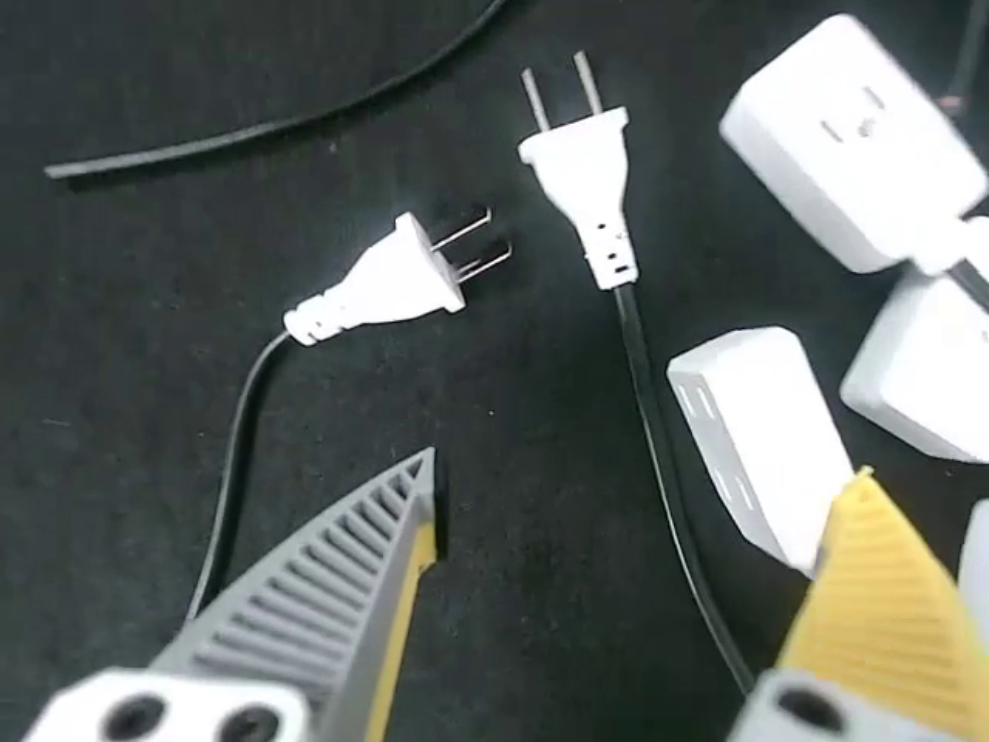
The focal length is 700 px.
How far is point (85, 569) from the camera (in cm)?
17.0
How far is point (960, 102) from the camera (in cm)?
16.9
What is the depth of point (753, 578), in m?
0.174
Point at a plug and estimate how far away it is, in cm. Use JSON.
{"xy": [578, 158], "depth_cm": 15.5}
